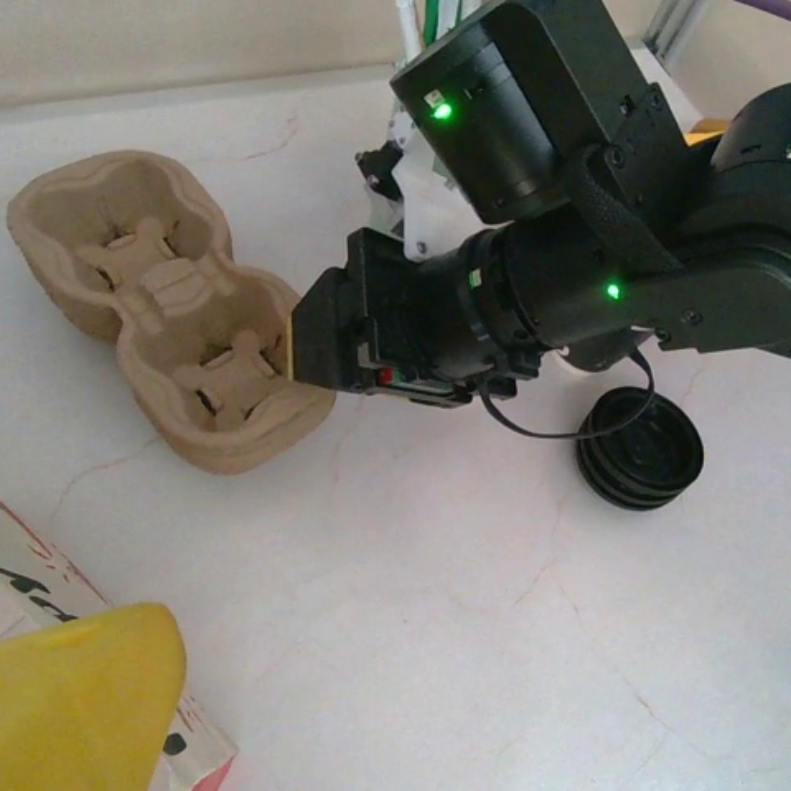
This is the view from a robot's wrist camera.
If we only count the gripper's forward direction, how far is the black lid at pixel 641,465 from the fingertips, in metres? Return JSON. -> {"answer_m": 0.338}
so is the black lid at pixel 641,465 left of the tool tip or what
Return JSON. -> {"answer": false}
